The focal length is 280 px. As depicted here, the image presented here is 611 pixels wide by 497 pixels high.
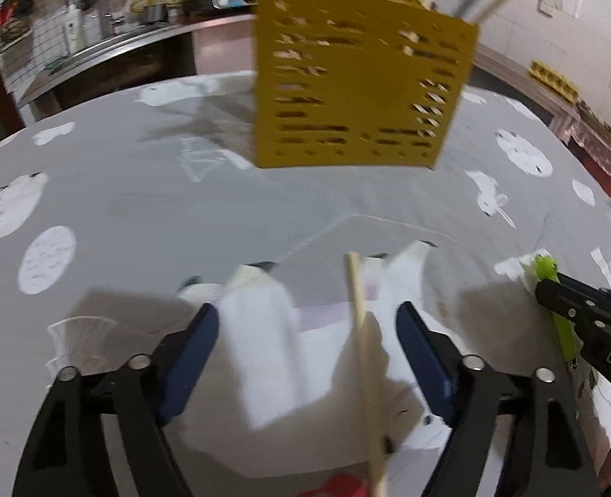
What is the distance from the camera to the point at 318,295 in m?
0.141

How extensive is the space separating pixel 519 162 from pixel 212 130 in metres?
0.332

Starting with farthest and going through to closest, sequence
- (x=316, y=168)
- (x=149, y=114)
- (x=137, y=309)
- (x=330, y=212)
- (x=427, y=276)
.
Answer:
(x=149, y=114)
(x=316, y=168)
(x=330, y=212)
(x=427, y=276)
(x=137, y=309)

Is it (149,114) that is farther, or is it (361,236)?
(149,114)

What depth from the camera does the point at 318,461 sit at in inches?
3.69

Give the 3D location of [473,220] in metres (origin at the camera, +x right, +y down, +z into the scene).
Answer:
(0.127, -0.020, 0.181)

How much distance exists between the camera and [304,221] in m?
0.169

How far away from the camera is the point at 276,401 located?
109 millimetres

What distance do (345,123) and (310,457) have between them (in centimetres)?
19.5

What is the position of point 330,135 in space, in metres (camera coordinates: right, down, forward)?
(0.017, -0.079, 0.182)

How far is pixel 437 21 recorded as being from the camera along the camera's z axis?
114 millimetres

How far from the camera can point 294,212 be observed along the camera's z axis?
0.173 m

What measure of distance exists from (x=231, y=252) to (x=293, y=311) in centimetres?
4.8

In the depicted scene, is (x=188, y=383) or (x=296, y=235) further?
(x=296, y=235)

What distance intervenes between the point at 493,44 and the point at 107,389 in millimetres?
1920

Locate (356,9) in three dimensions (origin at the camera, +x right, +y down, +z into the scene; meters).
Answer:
(0.029, -0.133, 0.110)

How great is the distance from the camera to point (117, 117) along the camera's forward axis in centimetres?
23.1

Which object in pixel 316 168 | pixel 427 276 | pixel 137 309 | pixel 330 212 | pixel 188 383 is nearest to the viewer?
pixel 188 383

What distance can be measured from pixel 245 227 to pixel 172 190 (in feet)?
0.211

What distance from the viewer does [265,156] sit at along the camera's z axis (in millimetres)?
189

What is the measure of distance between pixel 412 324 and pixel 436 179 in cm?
15.4

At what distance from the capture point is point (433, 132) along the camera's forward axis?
18.9cm

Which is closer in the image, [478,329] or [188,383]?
[188,383]
